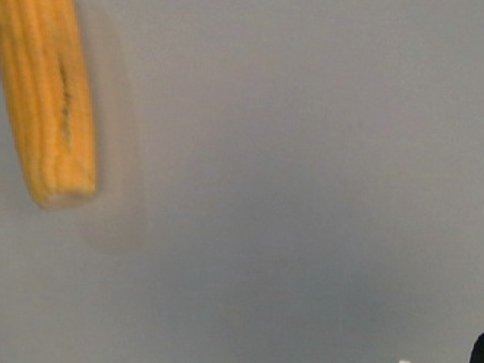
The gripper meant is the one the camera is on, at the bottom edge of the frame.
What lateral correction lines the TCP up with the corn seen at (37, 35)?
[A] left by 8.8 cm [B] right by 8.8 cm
A
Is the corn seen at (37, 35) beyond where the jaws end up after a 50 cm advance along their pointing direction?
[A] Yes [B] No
B
